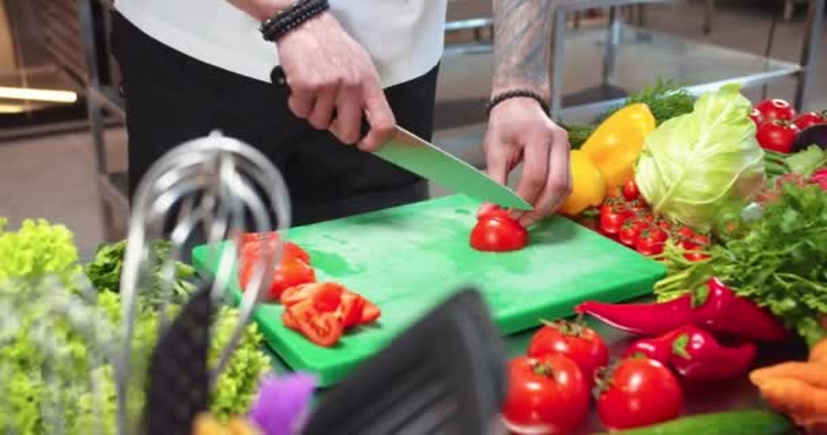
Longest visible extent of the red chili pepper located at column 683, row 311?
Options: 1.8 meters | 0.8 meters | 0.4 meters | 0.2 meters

0.2 meters

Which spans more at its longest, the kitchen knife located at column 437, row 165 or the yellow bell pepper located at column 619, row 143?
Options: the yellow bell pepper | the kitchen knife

the kitchen knife

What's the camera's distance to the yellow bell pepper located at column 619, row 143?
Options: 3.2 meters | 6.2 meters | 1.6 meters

1.6 meters

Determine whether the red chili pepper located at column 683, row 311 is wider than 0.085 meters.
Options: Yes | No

No

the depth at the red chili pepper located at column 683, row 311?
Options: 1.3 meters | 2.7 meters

1.3 meters

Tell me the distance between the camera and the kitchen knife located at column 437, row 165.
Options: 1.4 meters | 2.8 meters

1.4 meters

